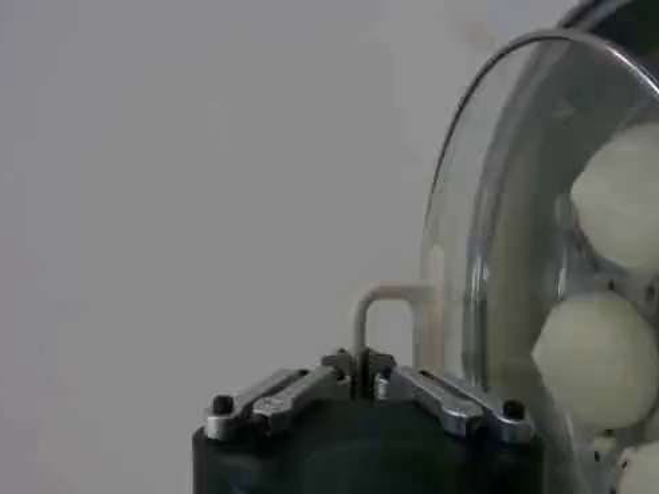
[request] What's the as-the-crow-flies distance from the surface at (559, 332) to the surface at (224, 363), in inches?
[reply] 13.0
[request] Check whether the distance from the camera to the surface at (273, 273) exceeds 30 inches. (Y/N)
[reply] N
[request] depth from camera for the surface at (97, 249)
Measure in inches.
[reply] 18.9
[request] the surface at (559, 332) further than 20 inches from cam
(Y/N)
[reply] N
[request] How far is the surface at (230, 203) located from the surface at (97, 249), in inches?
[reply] 6.0
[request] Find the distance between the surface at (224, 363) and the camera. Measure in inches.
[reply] 18.3
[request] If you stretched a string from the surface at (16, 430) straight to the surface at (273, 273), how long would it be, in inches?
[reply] 12.2
